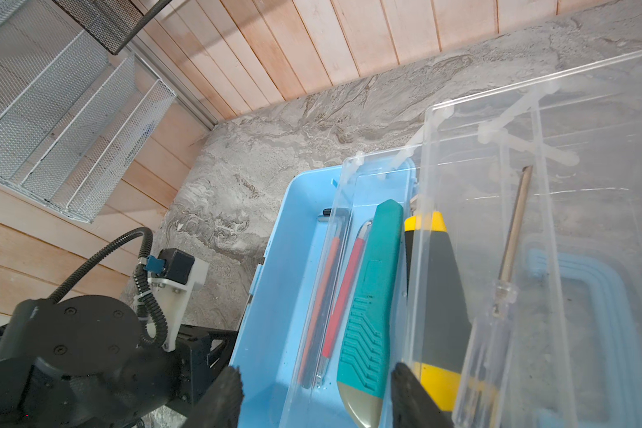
Seen from the wrist camera, should the robot steer its gripper right or left to retreat from the blue handle?
a) left
b) right
a
Does the blue handle appear somewhere other than left of the photo's centre?
a) no
b) yes
b
